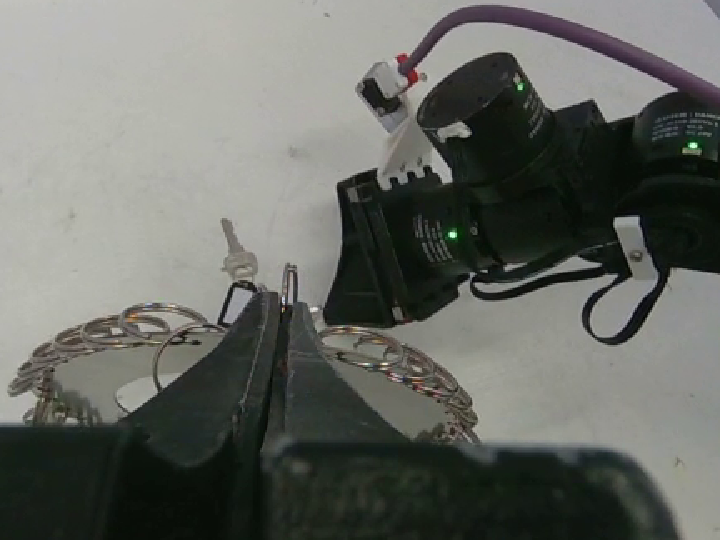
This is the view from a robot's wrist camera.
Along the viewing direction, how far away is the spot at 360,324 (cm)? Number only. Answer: 44.3
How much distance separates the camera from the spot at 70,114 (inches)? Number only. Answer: 20.1
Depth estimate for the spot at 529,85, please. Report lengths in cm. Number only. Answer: 32.8
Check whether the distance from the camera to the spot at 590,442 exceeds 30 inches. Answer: No.
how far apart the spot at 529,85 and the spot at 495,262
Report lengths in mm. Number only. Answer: 101
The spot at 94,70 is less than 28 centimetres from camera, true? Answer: No.
